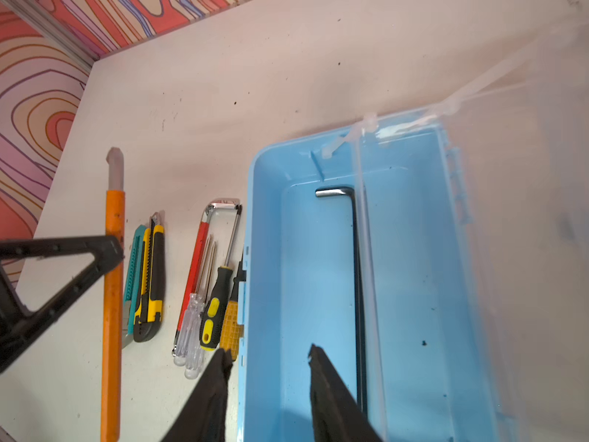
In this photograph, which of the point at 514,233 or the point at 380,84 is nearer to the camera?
the point at 514,233

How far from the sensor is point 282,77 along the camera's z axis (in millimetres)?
345

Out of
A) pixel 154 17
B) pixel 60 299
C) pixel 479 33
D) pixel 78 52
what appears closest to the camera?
pixel 60 299

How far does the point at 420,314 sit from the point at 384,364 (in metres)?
0.050

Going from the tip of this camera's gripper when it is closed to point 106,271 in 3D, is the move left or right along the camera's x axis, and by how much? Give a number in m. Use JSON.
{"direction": "left", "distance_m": 0.108}

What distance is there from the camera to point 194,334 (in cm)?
27.2

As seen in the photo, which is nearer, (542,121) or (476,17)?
(542,121)

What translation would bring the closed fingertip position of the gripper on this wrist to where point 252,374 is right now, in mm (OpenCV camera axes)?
(-20, 62, 97)

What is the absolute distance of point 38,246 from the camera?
122 mm

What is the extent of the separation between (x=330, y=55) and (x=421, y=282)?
0.911ft

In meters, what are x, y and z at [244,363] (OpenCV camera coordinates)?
(-0.040, 0.104, 0.188)

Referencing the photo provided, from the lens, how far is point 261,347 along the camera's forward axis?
0.208 m

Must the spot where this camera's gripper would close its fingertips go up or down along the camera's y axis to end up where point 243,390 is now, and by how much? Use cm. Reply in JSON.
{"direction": "down", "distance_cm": 6.8}

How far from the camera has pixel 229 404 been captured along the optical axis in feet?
0.819

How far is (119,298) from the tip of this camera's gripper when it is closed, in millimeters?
119

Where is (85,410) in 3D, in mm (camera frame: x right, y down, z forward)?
(-285, 244, 304)

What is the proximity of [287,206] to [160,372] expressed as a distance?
0.801 ft

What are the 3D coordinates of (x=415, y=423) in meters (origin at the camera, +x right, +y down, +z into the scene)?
(0.093, 0.148, 0.207)

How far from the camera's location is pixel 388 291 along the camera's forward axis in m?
0.236

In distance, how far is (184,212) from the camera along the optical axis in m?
0.337

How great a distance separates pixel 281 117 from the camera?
328mm

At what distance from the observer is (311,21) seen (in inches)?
13.98

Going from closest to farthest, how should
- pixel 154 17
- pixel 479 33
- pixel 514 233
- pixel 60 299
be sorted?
pixel 60 299 < pixel 514 233 < pixel 479 33 < pixel 154 17

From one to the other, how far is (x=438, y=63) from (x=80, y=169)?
2.032 feet

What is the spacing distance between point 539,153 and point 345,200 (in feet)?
0.517

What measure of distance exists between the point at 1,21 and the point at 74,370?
0.665m

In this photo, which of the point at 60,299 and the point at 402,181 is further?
the point at 402,181
